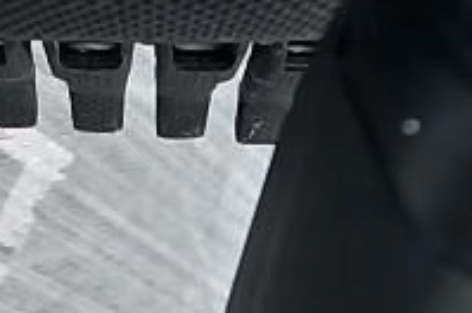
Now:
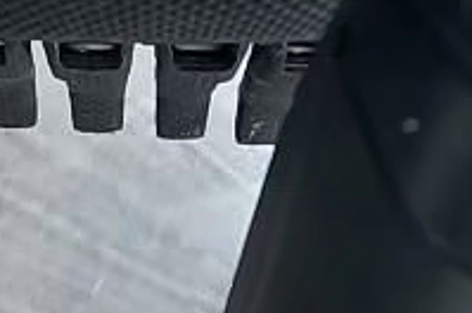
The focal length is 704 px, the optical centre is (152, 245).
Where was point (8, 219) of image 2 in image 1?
out of view
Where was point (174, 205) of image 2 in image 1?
out of view
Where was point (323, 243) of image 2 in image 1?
on the gripper
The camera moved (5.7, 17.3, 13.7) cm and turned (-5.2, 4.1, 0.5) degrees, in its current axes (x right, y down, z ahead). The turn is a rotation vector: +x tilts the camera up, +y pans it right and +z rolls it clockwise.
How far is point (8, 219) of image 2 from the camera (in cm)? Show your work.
Same point in image 1: out of view, so can't triangulate
Depth ≈ 77.2 cm
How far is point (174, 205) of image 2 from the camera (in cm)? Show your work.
Same point in image 1: out of view, so can't triangulate
Depth ≈ 97.0 cm
